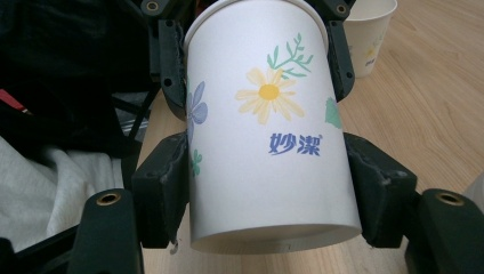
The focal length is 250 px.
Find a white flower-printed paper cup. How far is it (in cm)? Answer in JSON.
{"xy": [268, 131], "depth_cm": 6.8}
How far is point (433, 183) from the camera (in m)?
0.209
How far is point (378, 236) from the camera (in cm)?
6.9
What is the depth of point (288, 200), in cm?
6.2
